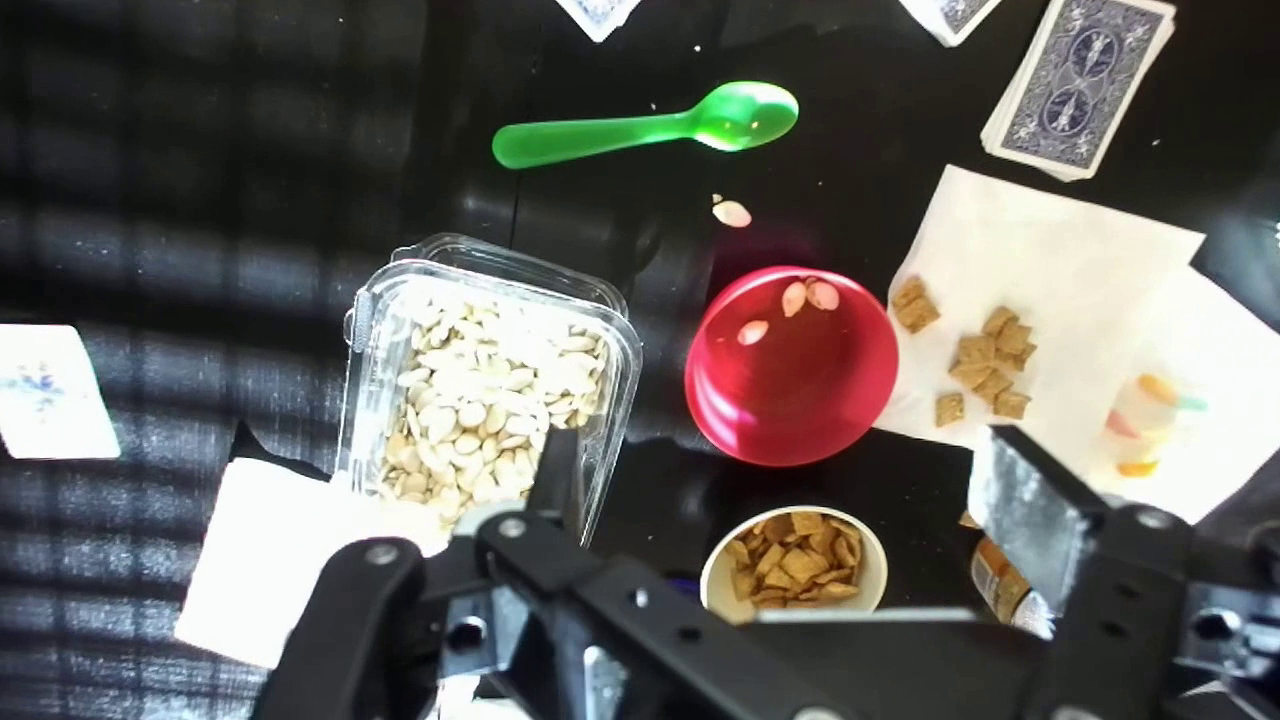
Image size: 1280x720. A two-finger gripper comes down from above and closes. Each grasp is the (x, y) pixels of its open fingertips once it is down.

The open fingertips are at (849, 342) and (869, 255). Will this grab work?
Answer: No

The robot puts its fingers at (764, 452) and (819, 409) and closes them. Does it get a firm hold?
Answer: No

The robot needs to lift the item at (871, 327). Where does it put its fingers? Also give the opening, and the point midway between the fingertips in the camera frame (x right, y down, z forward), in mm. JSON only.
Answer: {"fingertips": [[676, 406], [724, 383]], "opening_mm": 32, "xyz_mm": [33, 18, 440]}

